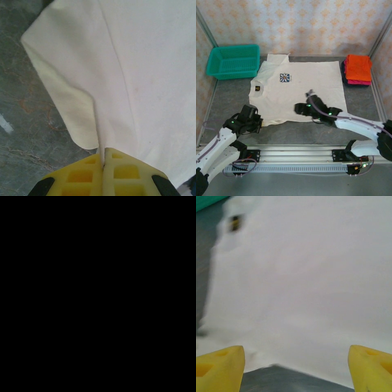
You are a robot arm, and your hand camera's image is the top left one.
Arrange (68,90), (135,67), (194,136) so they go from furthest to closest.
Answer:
(194,136) → (135,67) → (68,90)

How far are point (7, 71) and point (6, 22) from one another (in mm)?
29

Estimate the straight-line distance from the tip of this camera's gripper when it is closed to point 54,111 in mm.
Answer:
62

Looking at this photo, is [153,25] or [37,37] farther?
[153,25]

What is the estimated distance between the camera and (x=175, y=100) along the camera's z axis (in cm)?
21.7

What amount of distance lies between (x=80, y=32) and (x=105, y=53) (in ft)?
0.09

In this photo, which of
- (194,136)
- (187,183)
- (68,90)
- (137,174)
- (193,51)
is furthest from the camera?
(187,183)

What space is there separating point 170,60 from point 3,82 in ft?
0.50

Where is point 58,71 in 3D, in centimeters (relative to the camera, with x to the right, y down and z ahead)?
(-2.9, -1.9, 11.6)

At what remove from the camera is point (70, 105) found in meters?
0.14

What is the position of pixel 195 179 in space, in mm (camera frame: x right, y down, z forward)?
(356, 297, 571)

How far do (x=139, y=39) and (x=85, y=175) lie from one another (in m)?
0.11

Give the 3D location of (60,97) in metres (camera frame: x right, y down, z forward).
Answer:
(-0.030, 0.000, 0.130)

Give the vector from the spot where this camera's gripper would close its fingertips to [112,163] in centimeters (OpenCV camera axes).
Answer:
(0.4, -0.4, -1.9)

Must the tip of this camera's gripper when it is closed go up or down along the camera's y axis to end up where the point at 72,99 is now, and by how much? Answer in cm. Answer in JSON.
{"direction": "up", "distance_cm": 3.3}

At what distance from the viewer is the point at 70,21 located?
102 mm

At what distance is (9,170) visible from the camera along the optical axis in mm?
146

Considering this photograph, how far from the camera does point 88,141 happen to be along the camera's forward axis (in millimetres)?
174

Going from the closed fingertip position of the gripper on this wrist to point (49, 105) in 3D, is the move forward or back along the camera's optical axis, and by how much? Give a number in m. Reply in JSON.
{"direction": "forward", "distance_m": 0.036}

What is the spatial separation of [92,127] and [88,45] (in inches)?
3.31

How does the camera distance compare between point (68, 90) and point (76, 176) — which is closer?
point (76, 176)

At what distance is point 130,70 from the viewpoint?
0.15 m

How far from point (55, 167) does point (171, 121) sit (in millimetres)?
179

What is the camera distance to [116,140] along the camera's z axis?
0.20 meters

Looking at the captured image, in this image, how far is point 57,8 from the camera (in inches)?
3.74

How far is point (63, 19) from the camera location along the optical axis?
0.326ft
